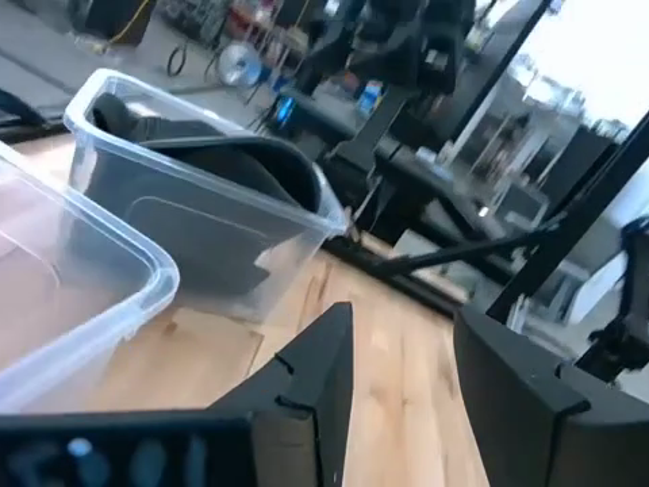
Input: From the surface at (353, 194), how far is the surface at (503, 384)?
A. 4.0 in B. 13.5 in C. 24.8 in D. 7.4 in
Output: C.
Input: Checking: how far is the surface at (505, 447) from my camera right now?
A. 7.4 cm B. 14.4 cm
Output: A.
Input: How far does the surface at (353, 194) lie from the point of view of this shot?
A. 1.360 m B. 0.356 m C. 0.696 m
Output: C.
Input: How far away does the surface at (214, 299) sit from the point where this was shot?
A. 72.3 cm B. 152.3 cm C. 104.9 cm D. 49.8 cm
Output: D.
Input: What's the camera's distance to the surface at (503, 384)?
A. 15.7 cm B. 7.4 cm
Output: B.
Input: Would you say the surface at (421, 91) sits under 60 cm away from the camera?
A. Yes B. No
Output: A.
